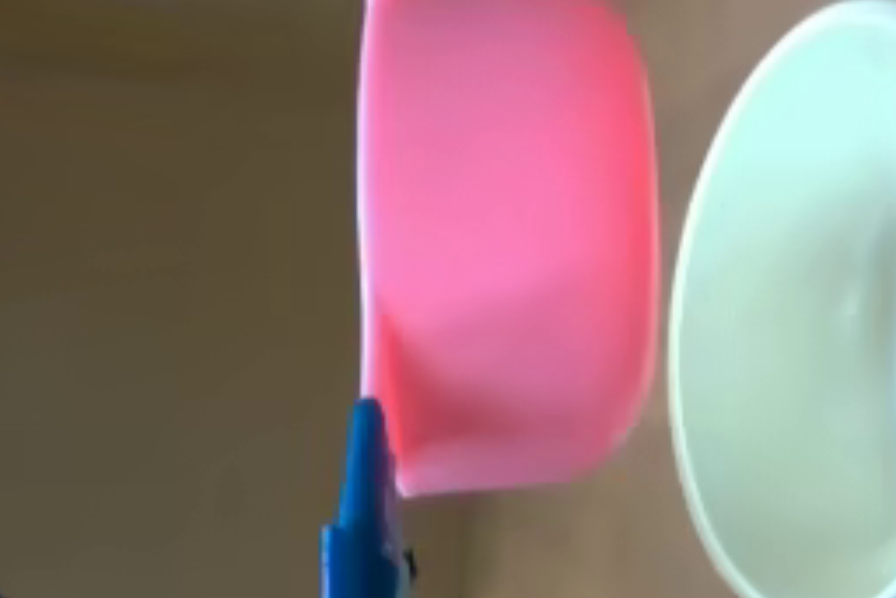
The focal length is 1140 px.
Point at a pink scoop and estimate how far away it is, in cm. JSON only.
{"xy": [509, 173], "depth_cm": 12.7}
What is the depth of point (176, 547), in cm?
108.2
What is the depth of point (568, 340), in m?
0.128
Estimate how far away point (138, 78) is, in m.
1.042
